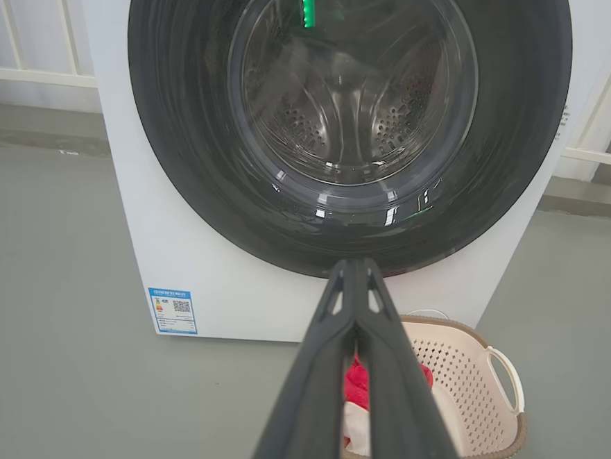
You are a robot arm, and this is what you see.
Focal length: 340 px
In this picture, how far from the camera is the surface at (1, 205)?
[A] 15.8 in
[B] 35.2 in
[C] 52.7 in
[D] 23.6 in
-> B
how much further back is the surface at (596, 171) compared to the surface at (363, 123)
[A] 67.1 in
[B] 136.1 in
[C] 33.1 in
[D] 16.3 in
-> C
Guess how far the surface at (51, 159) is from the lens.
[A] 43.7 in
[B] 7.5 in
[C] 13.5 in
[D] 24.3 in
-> A
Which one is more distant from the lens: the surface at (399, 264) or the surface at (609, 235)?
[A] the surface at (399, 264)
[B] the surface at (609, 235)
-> B
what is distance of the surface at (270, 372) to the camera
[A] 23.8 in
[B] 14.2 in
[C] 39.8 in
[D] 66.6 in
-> A
